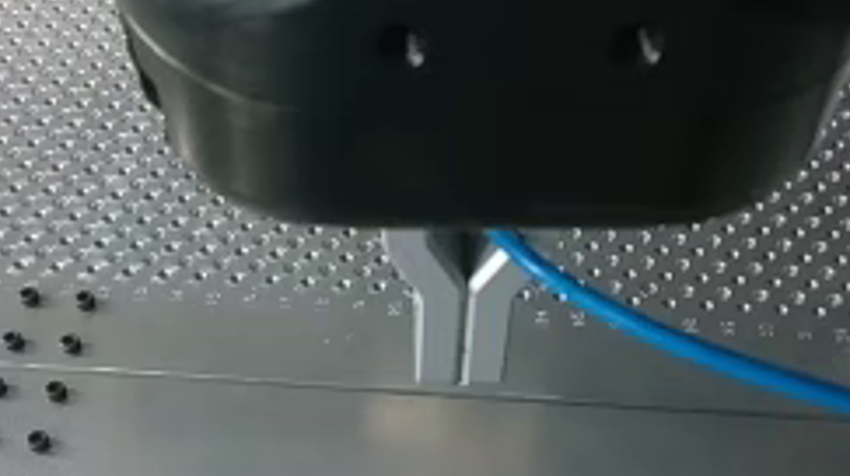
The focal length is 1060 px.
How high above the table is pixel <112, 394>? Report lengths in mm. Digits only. 0
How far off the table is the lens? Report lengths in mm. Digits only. 438
